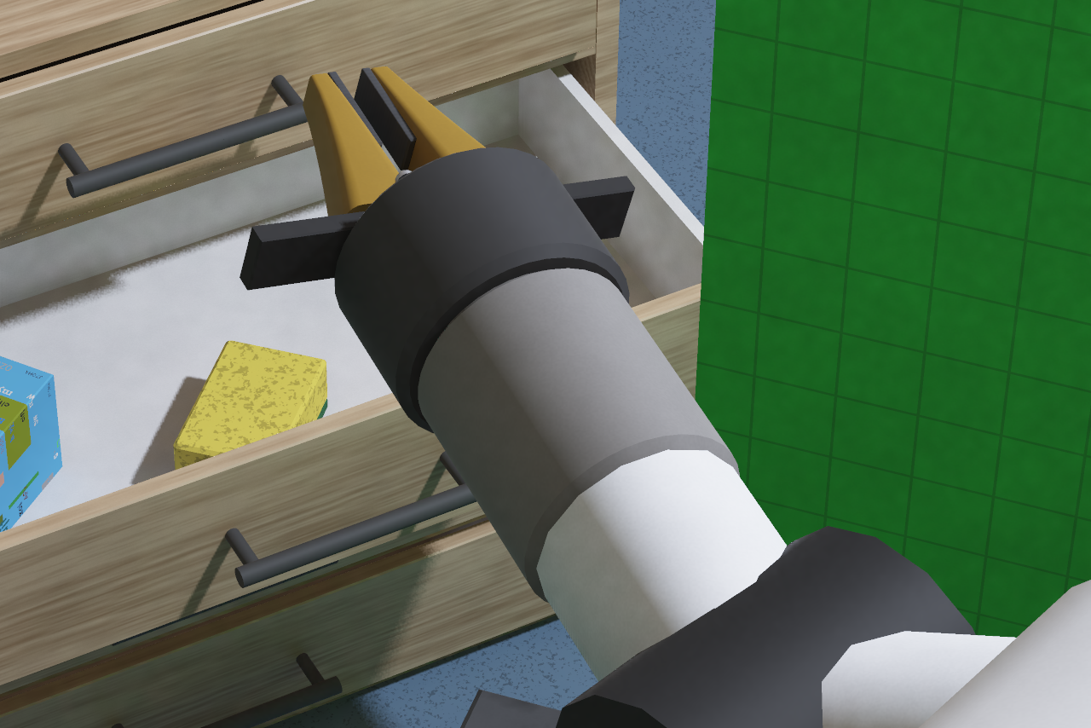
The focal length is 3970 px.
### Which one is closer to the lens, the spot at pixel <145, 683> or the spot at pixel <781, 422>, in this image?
The spot at pixel <781, 422>.

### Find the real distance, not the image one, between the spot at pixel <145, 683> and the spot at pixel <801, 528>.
Roughly 82 centimeters.

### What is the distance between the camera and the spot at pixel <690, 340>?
Roughly 211 centimeters.

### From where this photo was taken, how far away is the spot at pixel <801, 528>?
Roughly 163 centimeters.

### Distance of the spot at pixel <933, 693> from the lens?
Roughly 87 centimeters.

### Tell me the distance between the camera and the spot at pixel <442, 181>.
Roughly 99 centimeters.

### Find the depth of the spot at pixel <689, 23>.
Roughly 299 centimeters.

